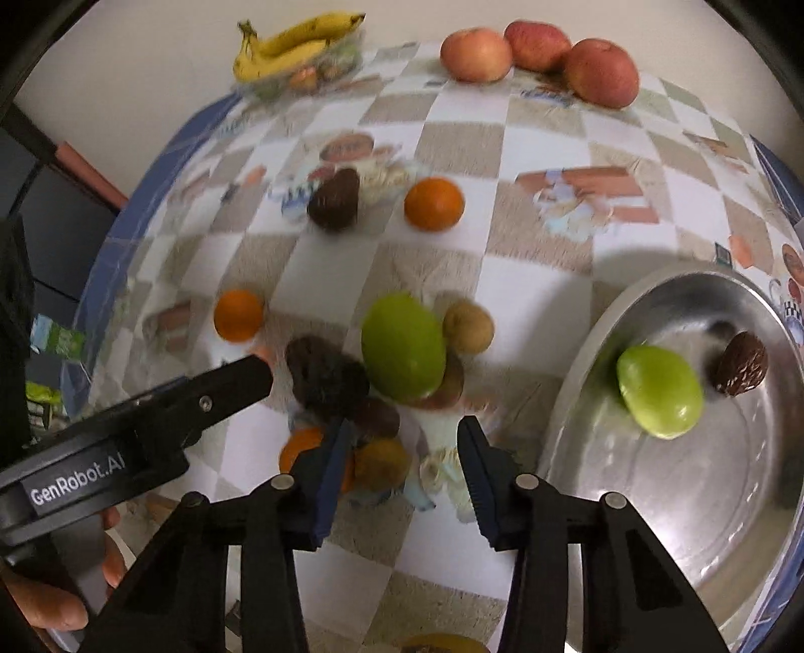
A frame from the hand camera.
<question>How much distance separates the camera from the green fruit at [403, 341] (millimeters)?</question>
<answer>About 132 mm.</answer>
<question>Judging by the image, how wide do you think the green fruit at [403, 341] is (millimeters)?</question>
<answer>About 37 mm.</answer>
